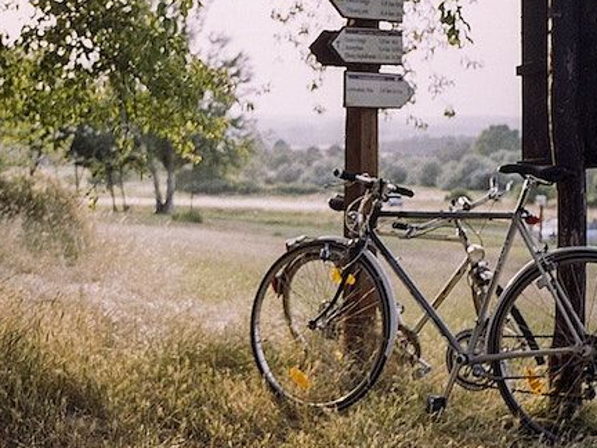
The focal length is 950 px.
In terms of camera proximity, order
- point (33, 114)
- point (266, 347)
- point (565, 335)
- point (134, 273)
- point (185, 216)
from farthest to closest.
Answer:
1. point (185, 216)
2. point (134, 273)
3. point (33, 114)
4. point (266, 347)
5. point (565, 335)

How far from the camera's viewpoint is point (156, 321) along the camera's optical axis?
669 centimetres

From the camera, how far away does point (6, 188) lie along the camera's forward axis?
1260 centimetres

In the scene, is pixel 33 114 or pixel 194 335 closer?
pixel 194 335

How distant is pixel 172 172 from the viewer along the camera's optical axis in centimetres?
1922

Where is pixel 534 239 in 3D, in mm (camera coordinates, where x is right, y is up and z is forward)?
(1093, -73, 4438)

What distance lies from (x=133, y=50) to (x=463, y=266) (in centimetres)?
265

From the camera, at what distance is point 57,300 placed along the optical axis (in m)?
6.38

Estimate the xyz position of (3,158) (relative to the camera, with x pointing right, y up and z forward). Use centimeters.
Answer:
(-401, 89, 1295)

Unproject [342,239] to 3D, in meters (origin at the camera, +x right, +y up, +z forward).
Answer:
(0.23, -0.08, 5.08)

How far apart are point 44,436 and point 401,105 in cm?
281

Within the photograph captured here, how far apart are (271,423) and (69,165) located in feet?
31.0

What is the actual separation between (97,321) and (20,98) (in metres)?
1.94

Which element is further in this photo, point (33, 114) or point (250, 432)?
point (33, 114)

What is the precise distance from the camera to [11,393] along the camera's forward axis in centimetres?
450

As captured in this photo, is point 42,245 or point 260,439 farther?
point 42,245

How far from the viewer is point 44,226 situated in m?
11.8

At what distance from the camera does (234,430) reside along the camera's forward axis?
4.61m

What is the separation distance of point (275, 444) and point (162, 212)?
12.5 metres

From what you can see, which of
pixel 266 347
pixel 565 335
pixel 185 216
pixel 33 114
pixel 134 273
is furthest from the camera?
pixel 185 216

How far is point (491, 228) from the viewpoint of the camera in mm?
4882

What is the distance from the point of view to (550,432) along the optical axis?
15.0ft

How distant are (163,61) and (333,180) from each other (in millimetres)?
1593
